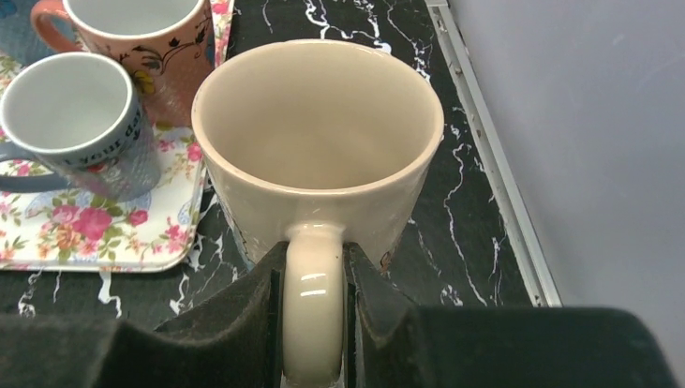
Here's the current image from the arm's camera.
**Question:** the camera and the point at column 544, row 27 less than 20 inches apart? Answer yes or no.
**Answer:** Yes

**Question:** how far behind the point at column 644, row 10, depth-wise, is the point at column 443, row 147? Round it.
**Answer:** Approximately 4 inches

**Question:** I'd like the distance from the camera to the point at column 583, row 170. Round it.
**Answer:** Approximately 11 inches

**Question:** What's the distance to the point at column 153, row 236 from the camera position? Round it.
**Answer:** Approximately 11 inches

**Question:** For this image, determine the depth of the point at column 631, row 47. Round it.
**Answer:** Approximately 10 inches

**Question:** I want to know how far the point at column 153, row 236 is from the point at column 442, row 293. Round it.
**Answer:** Approximately 8 inches

